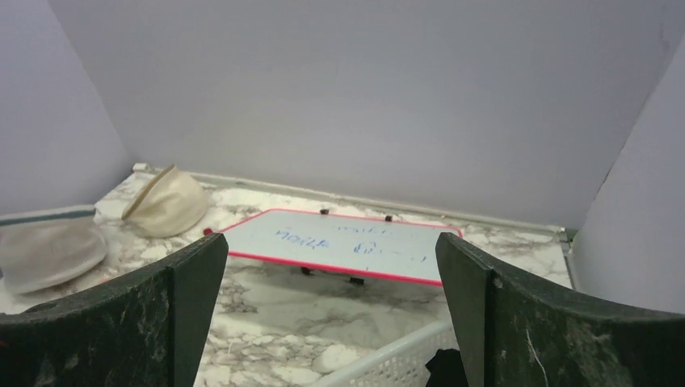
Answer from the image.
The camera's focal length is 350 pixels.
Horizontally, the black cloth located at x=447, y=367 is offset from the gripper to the right.
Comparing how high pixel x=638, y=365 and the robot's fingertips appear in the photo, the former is lower.
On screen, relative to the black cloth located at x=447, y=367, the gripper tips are higher.
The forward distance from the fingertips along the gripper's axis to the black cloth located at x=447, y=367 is 3.7 cm.
